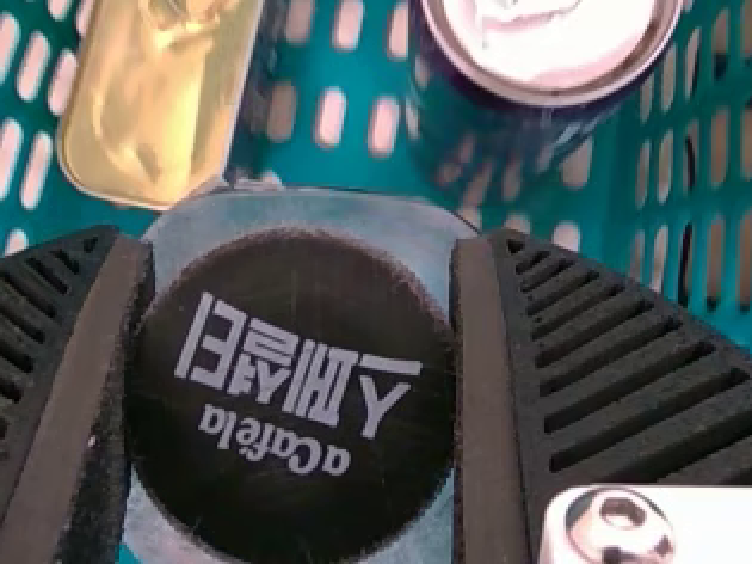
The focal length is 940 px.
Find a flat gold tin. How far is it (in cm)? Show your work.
Location: (168, 60)
Edge pixels: (86, 33), (268, 81)
Size in pixels = sqrt((268 - 86)**2 + (81 - 33)**2) = 188 px
True size ~ 6.2 cm
Distance from the camera = focal length * true size / size in pixels = 940 * 6.2 / 188 = 31.0 cm
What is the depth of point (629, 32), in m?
0.19
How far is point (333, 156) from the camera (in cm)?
34.2
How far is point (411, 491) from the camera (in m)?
0.10
